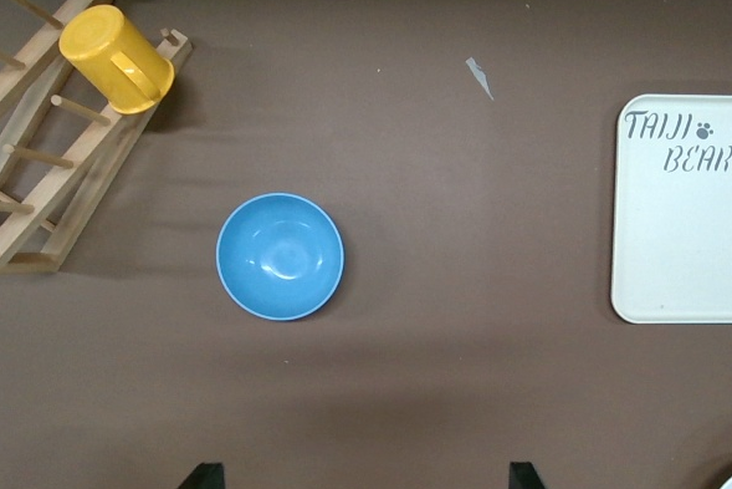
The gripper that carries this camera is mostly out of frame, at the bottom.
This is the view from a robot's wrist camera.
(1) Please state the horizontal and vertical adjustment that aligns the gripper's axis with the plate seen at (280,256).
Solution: Left: 4.9 in, then up: 2.6 in.
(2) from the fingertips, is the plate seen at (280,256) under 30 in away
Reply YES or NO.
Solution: YES.
